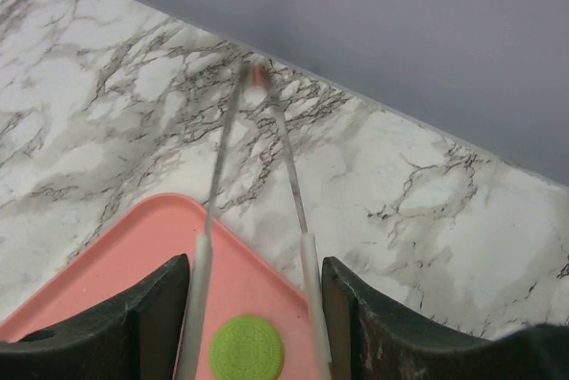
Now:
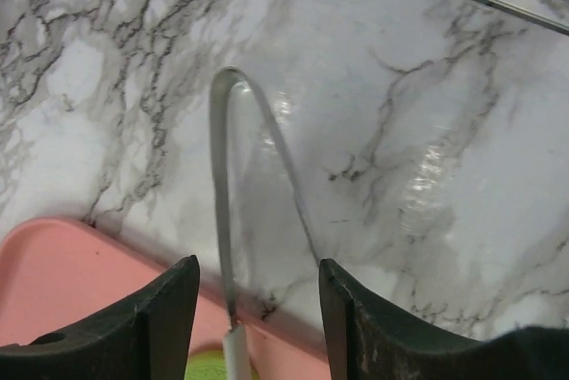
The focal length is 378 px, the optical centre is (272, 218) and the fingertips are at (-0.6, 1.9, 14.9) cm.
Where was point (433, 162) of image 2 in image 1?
[437, 218]
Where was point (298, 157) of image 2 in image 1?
[349, 199]
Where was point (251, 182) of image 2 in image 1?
[315, 208]
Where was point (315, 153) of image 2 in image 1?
[361, 199]
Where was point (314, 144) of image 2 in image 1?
[361, 195]
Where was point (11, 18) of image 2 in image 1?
[204, 106]
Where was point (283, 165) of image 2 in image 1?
[338, 203]
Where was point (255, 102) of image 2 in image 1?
[328, 166]
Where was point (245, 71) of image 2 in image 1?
[327, 151]
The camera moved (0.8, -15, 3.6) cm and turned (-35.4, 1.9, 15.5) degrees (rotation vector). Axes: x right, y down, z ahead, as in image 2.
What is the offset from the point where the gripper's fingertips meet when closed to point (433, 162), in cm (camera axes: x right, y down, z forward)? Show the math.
In image 1: (437, 218)
Lens distortion: small
With the camera's turn undone = (437, 218) rotated by (35.4, -1.9, -15.5) degrees = (419, -106)
Shift in y = -106 - 162 = -268 px
Pixels from centre = -106 - 218 = -324 px
Depth = (focal length · move down - pixels from centre · move ahead) / shift = (378 · (-15) - (-324) · 3.6) / (-268) = (-5670 - (-1166.4)) / (-268) = -4503.6 / (-268) = 16.8 cm
Right of the camera = (x - centre x) · depth / focal length = (433 - 272) · 16.8 / 378 = 7.2 cm
Down from the camera = (y - centre y) · depth / focal length = (162 - 218) · 16.8 / 378 = -2.5 cm
Offset = (right, down, depth) - fingertips = (7.2, -2.5, 16.8) - (-0.6, 1.9, 14.9) = (7.8, -4.4, 1.9) cm
Between the fingers? no
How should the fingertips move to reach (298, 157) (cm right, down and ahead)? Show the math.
In image 1: (349, 199)
Lens distortion: small
With the camera's turn undone = (349, 199) rotated by (35.4, -1.9, -15.5) degrees = (308, -103)
Shift in y = -103 - 157 = -260 px
Pixels from centre = -103 - 218 = -321 px
Depth = (focal length · move down - pixels from centre · move ahead) / shift = (378 · (-15) - (-321) · 3.6) / (-260) = (-5670 - (-1155.6)) / (-260) = -4514.4 / (-260) = 17.4 cm
Right of the camera = (x - centre x) · depth / focal length = (298 - 272) · 17.4 / 378 = 1.2 cm
Down from the camera = (y - centre y) · depth / focal length = (157 - 218) · 17.4 / 378 = -2.8 cm
Offset = (right, down, depth) - fingertips = (1.2, -2.8, 17.4) - (-0.6, 1.9, 14.9) = (1.8, -4.7, 2.5) cm
Between the fingers? no
